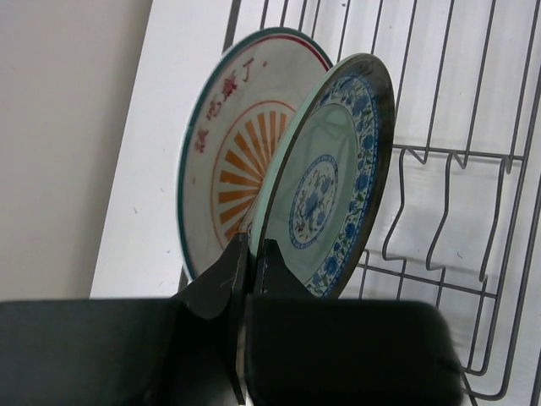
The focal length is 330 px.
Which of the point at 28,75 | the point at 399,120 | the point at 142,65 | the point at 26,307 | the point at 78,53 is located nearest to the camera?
the point at 26,307

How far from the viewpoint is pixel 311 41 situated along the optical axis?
0.699ft

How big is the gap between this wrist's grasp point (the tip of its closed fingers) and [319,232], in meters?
0.059

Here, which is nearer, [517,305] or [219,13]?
[517,305]

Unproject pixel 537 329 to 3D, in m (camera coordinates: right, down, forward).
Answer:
(0.211, 0.098, 0.260)

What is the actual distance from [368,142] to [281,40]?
3.12 inches

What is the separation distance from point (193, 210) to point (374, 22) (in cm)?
27.7

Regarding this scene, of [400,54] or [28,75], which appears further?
[28,75]

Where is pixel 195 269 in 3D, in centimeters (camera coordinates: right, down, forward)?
(-4.1, 3.4, 18.0)

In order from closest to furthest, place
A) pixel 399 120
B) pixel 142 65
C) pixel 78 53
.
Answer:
pixel 399 120 → pixel 78 53 → pixel 142 65

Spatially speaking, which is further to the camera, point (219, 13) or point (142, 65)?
point (142, 65)

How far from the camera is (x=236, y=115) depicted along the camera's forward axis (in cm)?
19.2

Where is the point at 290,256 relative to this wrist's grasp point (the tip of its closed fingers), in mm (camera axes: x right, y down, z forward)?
(17, 10, 28)

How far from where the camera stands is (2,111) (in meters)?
0.331

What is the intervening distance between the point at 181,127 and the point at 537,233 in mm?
372

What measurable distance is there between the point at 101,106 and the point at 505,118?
17.74 inches

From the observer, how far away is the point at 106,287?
430 mm

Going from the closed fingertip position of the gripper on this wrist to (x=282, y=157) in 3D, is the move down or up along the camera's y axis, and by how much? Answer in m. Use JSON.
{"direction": "up", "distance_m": 0.034}

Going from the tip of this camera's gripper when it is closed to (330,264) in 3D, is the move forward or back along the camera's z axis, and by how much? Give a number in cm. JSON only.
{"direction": "forward", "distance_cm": 6.6}

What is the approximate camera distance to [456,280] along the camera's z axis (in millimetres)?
284

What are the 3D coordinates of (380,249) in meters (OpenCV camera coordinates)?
(0.102, 0.041, 0.308)

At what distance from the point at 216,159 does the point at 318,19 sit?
245 mm

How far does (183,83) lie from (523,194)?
1.220ft

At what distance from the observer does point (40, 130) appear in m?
0.368

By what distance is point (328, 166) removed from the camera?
0.594 ft

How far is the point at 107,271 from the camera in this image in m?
0.431

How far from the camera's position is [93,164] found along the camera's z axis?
0.436 m
